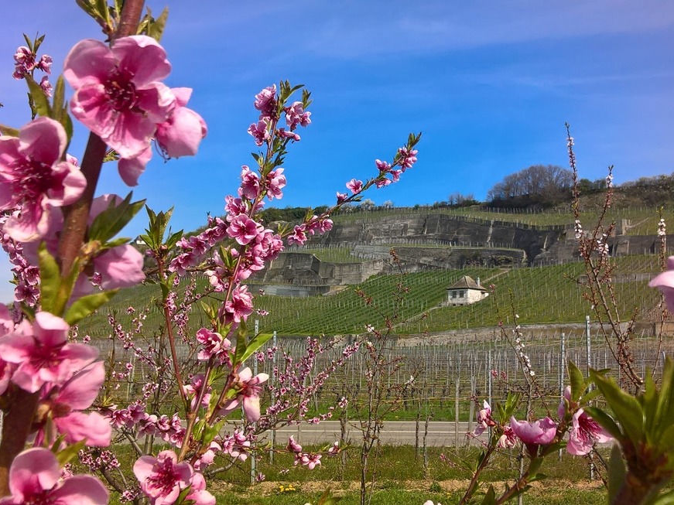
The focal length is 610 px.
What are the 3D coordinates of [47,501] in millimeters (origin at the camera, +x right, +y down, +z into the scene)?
(-270, 232, 574)

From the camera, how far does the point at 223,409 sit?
4.60ft

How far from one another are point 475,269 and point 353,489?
167 feet

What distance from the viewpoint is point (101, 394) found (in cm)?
456

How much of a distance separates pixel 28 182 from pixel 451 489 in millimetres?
8785

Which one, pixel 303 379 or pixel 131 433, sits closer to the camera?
pixel 131 433

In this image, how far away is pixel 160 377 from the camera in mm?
3519

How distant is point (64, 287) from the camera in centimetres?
60

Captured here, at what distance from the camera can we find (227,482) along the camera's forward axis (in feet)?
30.0

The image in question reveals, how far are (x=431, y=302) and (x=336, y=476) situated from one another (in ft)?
127

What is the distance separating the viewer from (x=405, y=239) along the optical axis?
257ft

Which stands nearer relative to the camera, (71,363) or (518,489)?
(71,363)

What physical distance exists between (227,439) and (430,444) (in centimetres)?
1052

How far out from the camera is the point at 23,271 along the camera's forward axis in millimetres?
1975

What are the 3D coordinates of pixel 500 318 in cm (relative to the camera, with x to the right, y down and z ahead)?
(141, 57, 529)

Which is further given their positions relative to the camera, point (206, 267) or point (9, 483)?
point (206, 267)

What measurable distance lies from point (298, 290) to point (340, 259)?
1249 cm

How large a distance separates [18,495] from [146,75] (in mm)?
434

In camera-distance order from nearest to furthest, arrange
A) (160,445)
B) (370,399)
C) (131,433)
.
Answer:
(131,433), (370,399), (160,445)

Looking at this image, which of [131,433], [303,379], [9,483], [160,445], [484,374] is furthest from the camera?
[484,374]

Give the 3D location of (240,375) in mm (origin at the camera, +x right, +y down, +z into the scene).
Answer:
(-214, 273, 1362)

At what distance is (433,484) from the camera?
896 cm

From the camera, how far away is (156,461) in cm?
111
